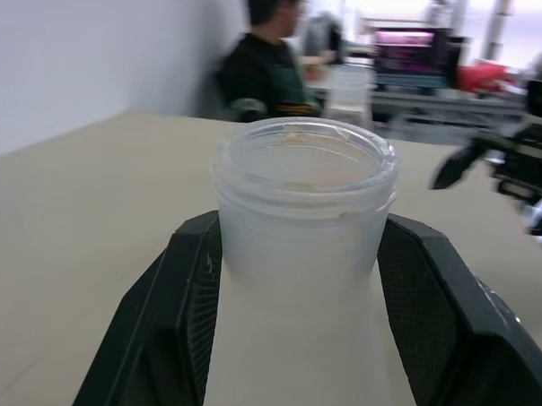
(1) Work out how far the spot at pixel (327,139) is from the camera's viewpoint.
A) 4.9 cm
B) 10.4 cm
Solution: B
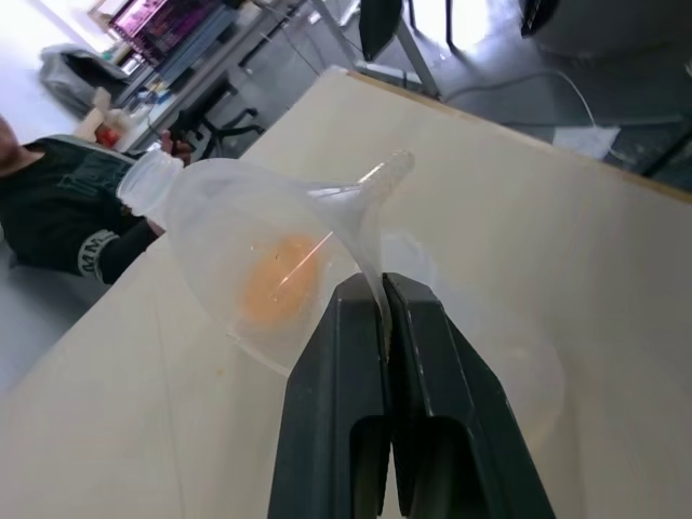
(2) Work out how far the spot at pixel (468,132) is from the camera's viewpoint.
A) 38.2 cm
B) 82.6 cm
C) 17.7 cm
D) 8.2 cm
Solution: A
